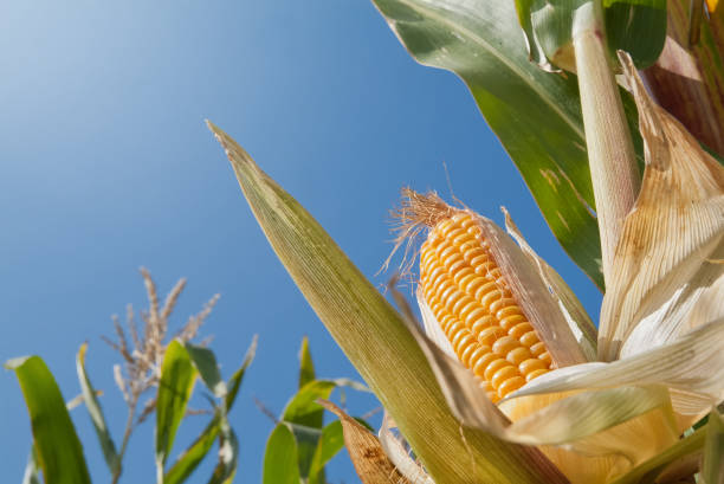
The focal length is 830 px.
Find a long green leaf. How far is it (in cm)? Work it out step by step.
Pixel: (172, 398)
Endpoints: (159, 475), (181, 343)
Apparent span = sqrt((181 - 159)^2 + (475 - 343)^2) = 134 px
Real span ≈ 29.0 cm
Depth = focal length * real span / apparent span = 830 * 29.0 / 134 = 179.6 cm
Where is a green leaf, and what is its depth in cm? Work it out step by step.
Pixel: (96, 413)
Endpoints: (81, 346), (115, 473)
Apparent span = sqrt((115 - 81)^2 + (473 - 346)^2) = 131 px
Real span ≈ 27.1 cm
Depth = focal length * real span / apparent span = 830 * 27.1 / 131 = 171.7 cm
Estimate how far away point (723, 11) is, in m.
1.397
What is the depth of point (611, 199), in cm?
100.5
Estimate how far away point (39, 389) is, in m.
1.520
